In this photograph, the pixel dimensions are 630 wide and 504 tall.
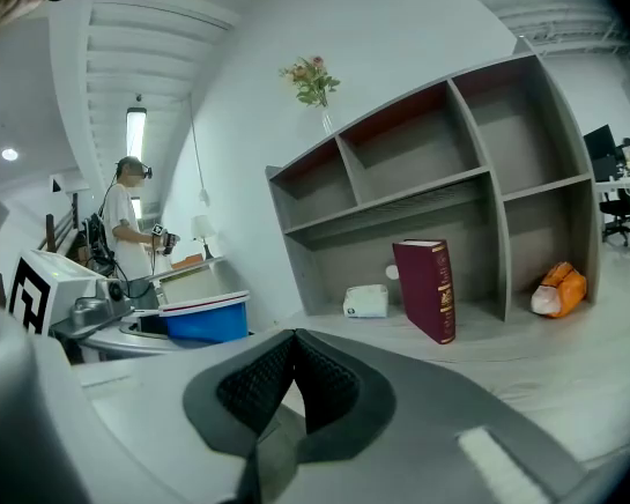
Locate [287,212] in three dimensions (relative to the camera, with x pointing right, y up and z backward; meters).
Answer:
(-0.108, 0.158, -0.672)

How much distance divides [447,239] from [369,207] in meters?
0.252

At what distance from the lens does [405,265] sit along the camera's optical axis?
417 millimetres

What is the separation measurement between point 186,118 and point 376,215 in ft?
7.323

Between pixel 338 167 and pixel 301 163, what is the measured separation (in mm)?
132

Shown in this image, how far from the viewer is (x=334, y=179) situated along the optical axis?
1.978ft

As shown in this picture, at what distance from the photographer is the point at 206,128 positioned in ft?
3.641

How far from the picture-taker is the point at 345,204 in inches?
23.81

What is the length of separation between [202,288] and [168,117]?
2245 millimetres

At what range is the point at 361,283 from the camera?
64.6cm

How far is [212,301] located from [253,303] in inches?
47.73

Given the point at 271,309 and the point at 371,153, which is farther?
the point at 271,309

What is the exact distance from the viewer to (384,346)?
1.285 ft

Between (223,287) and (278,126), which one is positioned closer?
(278,126)

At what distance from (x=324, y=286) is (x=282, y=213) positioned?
35.6 centimetres

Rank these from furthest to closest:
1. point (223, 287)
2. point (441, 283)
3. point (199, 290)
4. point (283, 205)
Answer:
point (223, 287) > point (199, 290) > point (283, 205) > point (441, 283)

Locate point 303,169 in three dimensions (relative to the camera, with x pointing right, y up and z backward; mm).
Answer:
(-39, 307, -610)

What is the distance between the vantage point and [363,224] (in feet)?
1.887

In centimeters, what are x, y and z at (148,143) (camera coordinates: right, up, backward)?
(-231.2, 153.8, -157.9)

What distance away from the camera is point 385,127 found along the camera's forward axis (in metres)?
0.434

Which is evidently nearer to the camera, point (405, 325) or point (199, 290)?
point (405, 325)

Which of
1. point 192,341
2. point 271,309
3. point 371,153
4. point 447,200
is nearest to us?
point 192,341

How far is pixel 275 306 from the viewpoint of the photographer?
1.035 metres
